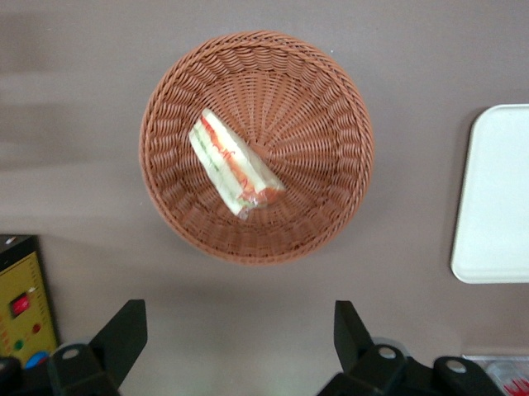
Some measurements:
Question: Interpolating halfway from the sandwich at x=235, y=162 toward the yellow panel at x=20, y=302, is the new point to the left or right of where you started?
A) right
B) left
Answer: B)

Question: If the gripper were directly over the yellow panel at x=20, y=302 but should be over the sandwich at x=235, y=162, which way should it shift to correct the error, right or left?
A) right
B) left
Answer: A)

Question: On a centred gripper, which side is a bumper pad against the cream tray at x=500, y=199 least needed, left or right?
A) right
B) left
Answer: B)

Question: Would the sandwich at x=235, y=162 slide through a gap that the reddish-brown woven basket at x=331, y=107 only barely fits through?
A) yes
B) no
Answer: A)

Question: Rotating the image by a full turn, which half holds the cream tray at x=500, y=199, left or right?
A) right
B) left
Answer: A)

